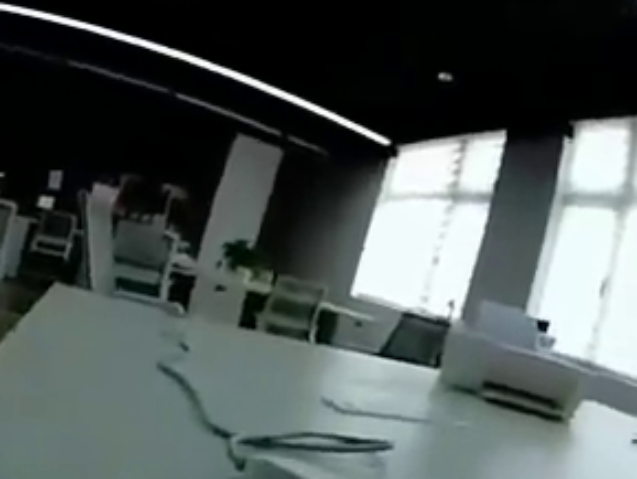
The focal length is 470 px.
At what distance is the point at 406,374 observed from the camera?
120.4cm

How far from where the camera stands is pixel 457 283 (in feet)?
12.56

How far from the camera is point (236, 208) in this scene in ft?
19.77

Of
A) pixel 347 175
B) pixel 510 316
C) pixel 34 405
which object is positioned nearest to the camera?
pixel 34 405

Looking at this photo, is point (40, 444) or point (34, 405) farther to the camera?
point (34, 405)

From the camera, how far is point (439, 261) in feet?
13.47

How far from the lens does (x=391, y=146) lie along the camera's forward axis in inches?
204.43

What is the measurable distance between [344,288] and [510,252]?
2235mm

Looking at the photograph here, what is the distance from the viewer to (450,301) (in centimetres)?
383.2

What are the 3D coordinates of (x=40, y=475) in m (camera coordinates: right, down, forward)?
(-0.175, 0.137, 0.222)

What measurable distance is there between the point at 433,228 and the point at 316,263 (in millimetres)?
1985

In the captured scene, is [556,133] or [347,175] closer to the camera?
[556,133]

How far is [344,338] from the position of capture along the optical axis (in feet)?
12.84

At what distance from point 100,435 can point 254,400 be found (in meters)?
0.27

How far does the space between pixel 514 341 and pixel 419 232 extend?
122.78 inches

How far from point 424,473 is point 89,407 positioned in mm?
348

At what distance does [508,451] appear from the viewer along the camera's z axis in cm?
62.5

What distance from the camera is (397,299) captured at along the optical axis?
14.497ft

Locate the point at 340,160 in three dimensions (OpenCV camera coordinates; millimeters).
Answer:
(291, -1070, 6174)

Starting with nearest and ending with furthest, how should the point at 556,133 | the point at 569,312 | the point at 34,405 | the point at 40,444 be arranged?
the point at 40,444, the point at 34,405, the point at 569,312, the point at 556,133

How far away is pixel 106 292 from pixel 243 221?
4.71 metres

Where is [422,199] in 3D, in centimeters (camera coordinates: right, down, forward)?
(103.1, -41.4, 458.2)

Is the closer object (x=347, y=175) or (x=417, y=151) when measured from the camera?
(x=417, y=151)
